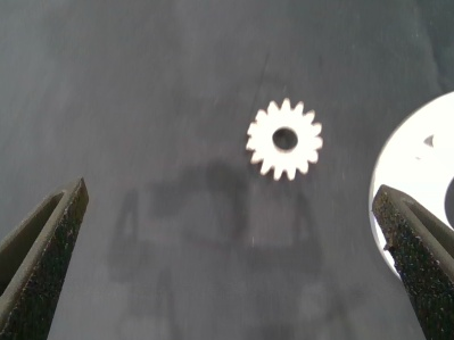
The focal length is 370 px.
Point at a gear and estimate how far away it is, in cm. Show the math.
Location: (285, 140)
Opposite edges: (249, 139), (321, 139)
Size in pixels = 321 - 249 = 72 px
Physical size ≈ 4.5 cm
Distance from the camera = focal length * physical size / size in pixels = 370 * 4.5 / 72 = 23.1 cm
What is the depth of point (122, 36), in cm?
22.5
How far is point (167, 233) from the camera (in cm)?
23.5
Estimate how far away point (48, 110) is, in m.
0.228
